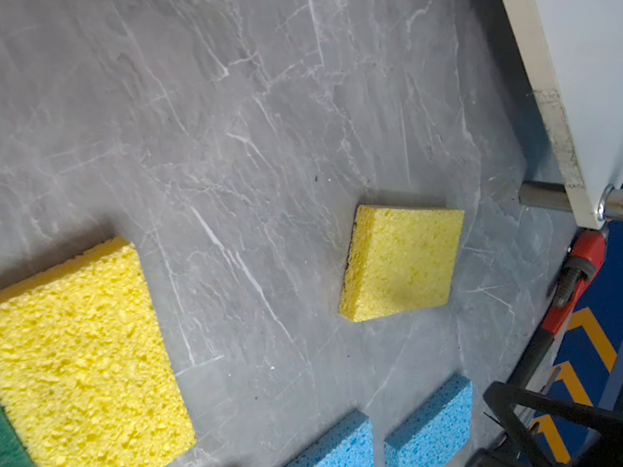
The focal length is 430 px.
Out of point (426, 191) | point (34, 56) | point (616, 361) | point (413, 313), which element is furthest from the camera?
point (616, 361)

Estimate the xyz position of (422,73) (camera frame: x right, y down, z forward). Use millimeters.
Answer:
(72, -104, 332)

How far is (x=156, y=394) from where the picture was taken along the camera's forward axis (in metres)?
0.201

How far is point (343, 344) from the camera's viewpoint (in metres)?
0.334

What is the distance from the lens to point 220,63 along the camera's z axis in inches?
8.39

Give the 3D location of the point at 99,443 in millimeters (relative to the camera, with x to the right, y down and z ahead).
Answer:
(-100, 94, 183)

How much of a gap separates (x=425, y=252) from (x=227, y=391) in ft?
0.606

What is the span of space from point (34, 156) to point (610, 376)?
80.0cm

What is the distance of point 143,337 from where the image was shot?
189mm

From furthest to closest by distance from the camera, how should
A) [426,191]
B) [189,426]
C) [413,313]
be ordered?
[413,313], [426,191], [189,426]

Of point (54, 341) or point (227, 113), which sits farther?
point (227, 113)

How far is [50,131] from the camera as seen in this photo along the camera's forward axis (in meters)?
0.160

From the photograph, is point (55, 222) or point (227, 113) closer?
point (55, 222)

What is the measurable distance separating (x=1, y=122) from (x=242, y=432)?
220mm

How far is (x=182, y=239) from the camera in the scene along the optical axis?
0.704ft

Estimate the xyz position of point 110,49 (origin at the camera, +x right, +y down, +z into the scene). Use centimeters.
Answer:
(-8.6, -7.4, 17.3)

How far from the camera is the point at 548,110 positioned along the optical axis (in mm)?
350

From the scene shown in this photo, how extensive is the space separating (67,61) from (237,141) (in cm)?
9.1

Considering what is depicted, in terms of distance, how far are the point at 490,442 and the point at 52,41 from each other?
0.634 meters

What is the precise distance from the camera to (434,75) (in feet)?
1.129

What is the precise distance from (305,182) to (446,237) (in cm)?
15.3

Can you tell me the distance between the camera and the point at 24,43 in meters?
0.148

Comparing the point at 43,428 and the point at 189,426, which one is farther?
the point at 189,426
